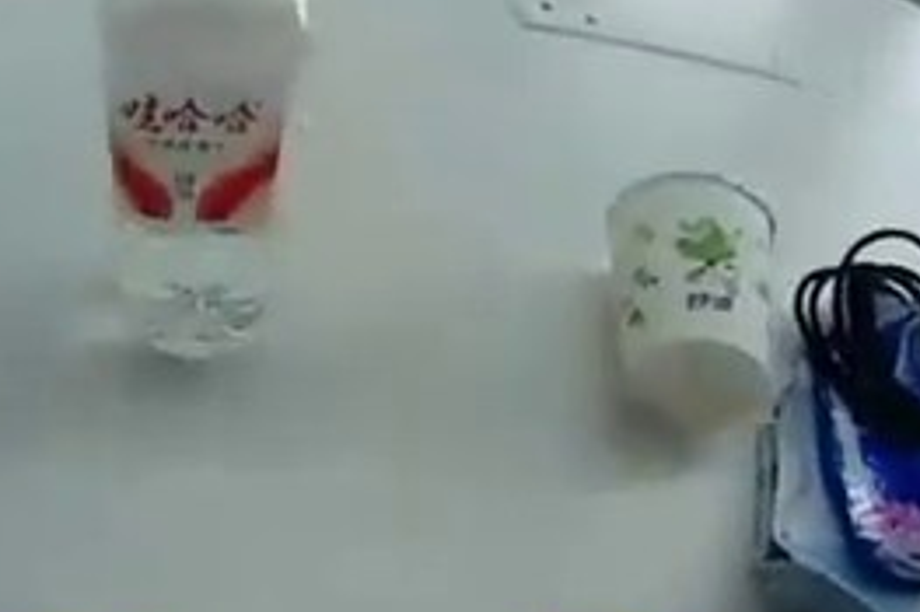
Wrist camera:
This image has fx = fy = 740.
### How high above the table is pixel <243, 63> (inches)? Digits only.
4.4

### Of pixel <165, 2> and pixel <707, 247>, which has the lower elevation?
pixel <707, 247>

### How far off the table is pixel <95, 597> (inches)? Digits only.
0.0

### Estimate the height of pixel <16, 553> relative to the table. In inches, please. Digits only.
0.0

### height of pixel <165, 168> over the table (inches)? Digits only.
3.2

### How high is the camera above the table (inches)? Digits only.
7.9

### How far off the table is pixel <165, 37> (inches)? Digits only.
4.7

